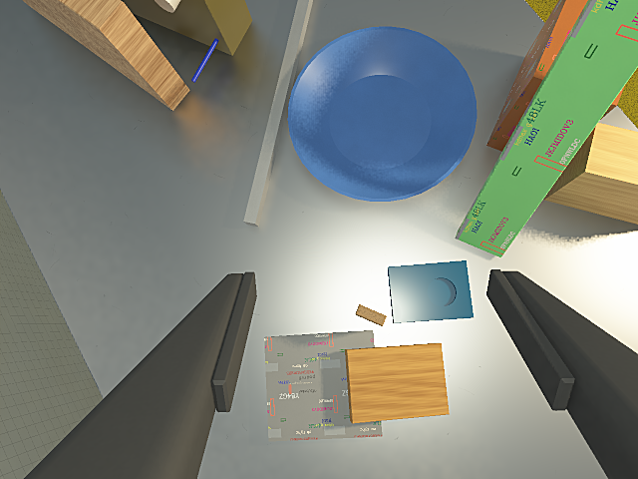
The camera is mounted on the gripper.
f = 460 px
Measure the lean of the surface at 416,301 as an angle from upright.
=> 90 deg
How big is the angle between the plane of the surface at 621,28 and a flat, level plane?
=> 55 deg
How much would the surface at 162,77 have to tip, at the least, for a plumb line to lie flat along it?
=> 0 deg
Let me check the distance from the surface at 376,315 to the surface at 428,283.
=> 71 millimeters
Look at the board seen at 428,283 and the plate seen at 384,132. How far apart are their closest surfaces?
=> 56 millimeters
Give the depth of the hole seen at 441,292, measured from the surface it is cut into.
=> 4 millimeters
